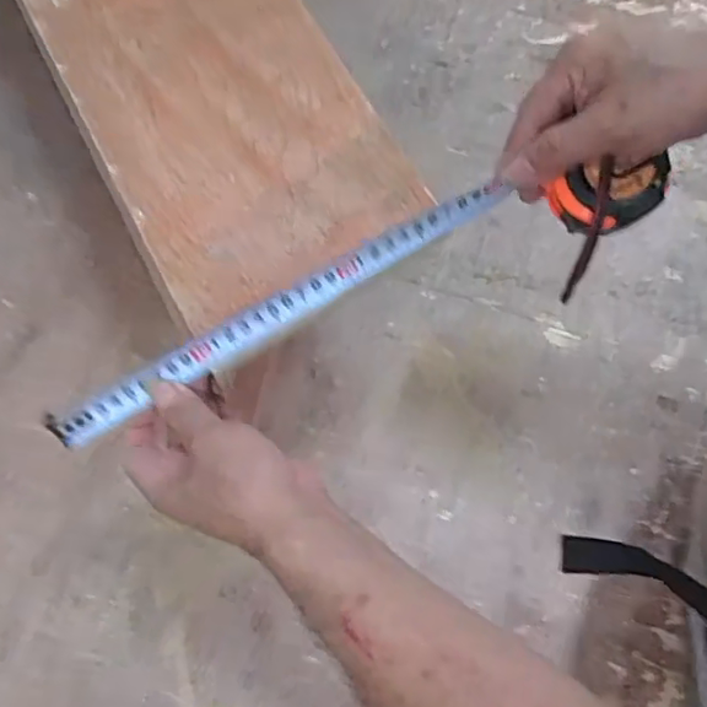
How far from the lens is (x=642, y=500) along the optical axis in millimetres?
560

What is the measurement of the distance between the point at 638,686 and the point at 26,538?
0.474 metres

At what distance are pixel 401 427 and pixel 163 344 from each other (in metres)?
0.221

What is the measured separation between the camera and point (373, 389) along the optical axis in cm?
60.6

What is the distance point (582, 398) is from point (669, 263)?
0.166m

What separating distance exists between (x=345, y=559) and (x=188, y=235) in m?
0.231

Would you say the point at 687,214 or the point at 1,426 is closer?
the point at 1,426

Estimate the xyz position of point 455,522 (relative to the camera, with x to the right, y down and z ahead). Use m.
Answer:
(0.081, 0.134, 0.553)

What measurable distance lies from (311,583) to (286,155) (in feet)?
0.900

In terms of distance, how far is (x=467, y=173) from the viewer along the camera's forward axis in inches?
27.80

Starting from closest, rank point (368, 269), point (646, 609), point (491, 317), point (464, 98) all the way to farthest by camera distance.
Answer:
point (368, 269) < point (646, 609) < point (491, 317) < point (464, 98)

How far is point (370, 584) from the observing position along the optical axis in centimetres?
33.9

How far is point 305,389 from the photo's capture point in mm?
600

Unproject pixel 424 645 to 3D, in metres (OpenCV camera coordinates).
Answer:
(0.032, 0.131, 0.314)

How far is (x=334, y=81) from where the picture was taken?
1.539 ft

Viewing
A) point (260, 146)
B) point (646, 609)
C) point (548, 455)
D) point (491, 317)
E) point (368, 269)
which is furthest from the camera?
point (491, 317)

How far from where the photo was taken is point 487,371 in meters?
0.614

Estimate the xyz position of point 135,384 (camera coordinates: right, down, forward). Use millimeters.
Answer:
(-132, 19, 423)

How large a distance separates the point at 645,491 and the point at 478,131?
1.296ft

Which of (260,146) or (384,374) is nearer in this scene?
(260,146)

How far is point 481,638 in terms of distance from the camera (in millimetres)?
323

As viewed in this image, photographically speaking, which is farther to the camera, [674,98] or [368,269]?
[368,269]

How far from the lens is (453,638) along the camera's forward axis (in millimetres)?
319
